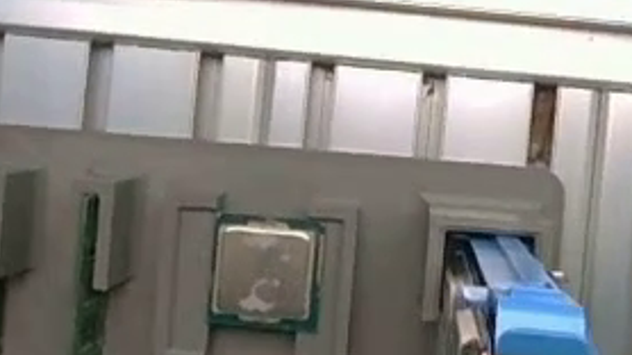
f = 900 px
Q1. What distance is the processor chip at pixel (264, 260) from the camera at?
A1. 29.9 centimetres

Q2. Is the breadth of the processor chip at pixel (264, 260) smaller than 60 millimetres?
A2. yes

